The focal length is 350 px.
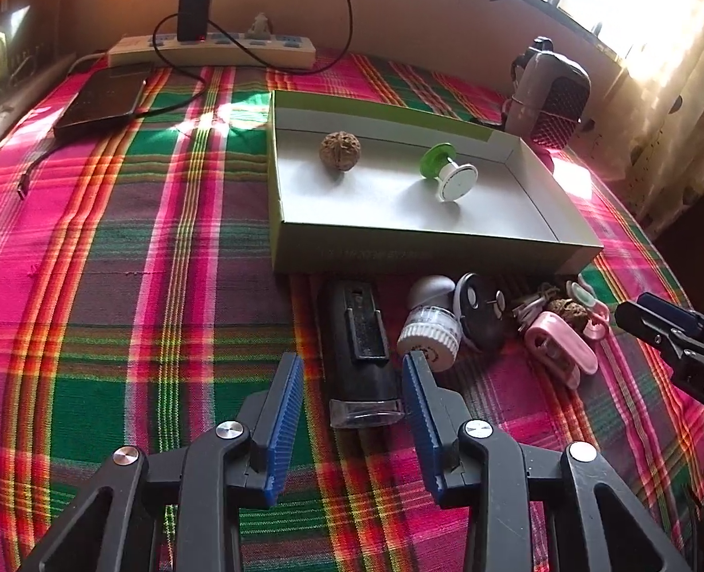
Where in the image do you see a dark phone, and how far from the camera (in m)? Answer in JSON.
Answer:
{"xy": [102, 104], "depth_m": 0.216}

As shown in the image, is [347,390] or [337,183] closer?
[347,390]

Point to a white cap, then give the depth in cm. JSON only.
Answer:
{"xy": [429, 336], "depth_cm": 14.4}

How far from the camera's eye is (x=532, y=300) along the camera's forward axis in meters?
0.191

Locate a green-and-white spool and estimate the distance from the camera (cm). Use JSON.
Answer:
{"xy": [449, 173], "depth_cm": 23.6}

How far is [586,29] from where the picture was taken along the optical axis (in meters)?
0.443

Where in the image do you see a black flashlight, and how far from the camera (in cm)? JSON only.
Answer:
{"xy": [360, 353], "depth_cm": 13.5}

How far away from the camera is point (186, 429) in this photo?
0.393 ft

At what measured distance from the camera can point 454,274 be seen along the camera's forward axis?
7.99 inches

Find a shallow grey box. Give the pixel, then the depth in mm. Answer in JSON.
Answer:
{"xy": [426, 250], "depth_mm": 179}

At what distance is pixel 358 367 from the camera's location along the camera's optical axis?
0.437 feet

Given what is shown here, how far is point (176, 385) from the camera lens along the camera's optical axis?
0.129 metres

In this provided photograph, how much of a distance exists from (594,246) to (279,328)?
0.225 m

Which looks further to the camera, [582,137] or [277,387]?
[582,137]

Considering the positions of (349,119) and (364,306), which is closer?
(364,306)

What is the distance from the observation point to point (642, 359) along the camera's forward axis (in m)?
0.212

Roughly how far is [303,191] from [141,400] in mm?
154

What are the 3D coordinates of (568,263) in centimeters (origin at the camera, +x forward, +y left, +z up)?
(22.7, -16.1, 1.5)

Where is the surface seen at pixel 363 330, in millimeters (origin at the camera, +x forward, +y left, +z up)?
(142, -5, -18)

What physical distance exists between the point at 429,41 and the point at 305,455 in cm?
59.3

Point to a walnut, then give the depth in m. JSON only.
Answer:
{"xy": [340, 151], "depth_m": 0.221}

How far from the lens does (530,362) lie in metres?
0.183

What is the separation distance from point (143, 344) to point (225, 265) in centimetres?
5.8
